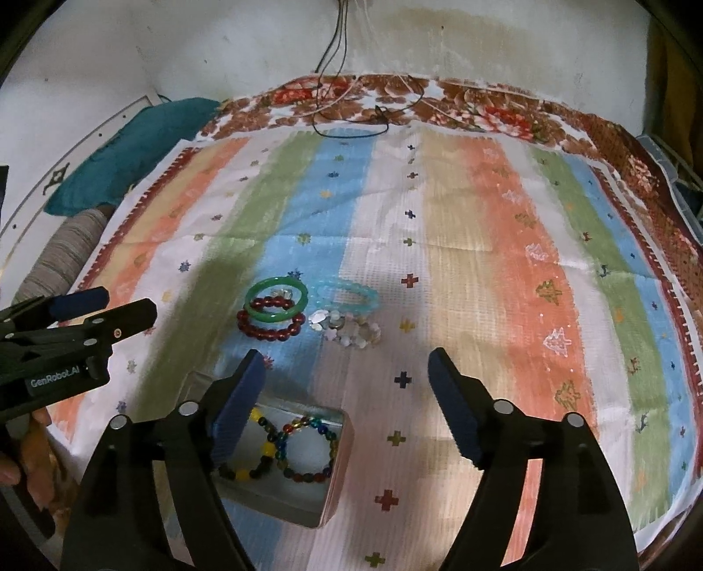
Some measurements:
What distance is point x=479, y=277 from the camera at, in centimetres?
29.6 cm
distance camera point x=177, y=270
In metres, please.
0.350 m
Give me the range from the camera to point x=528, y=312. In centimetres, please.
26.4 cm
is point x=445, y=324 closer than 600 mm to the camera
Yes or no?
Yes
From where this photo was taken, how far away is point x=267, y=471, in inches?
7.6 in
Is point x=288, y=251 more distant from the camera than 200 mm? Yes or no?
Yes
